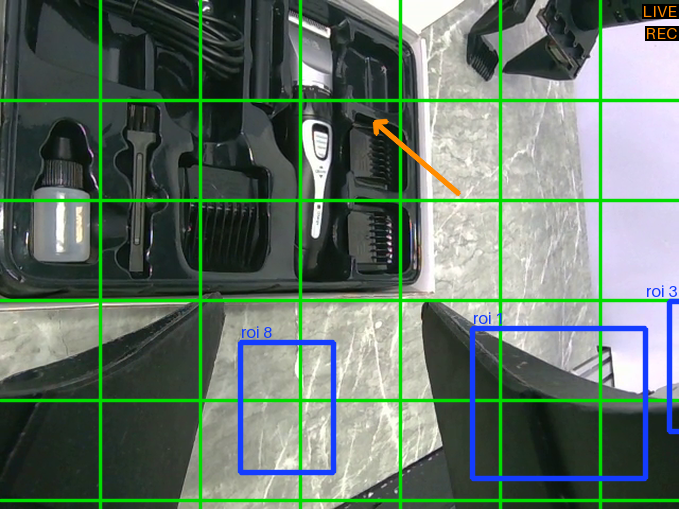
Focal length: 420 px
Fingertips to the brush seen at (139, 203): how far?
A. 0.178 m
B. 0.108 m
B.
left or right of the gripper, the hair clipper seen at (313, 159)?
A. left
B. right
A.
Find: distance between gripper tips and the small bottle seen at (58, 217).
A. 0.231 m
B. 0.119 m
B.
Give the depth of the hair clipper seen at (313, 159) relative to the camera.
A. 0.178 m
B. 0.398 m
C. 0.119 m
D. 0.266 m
D.
